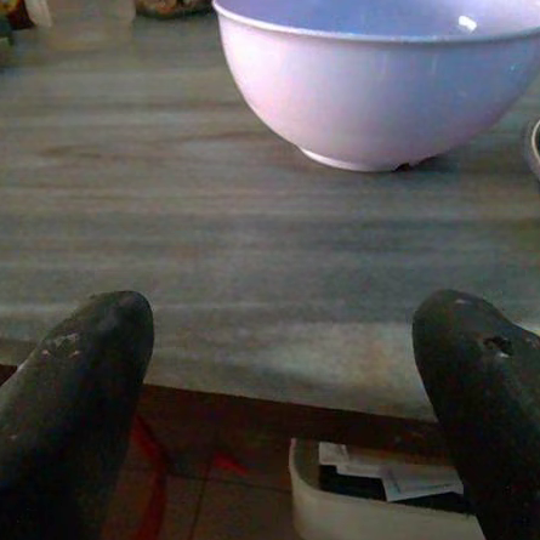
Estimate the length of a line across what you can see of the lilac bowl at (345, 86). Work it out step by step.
True size ≈ 11.1 cm
Edges: (237, 86), (529, 86)
Size in pixels = 529 − 237 = 292 px
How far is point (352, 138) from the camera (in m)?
0.186
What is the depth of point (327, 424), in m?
0.133
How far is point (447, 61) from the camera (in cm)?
15.3
